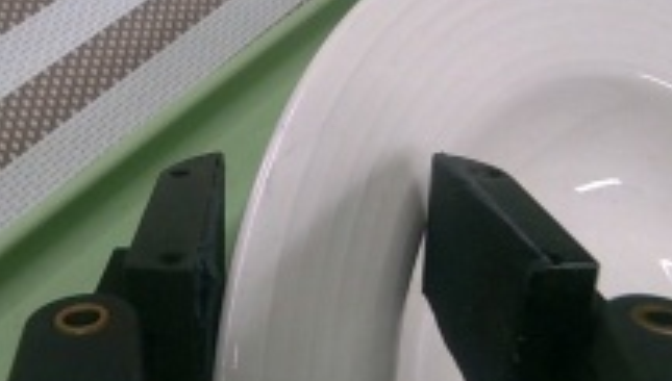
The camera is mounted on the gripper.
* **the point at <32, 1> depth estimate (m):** 0.140
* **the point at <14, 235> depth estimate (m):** 0.111
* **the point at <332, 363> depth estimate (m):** 0.090
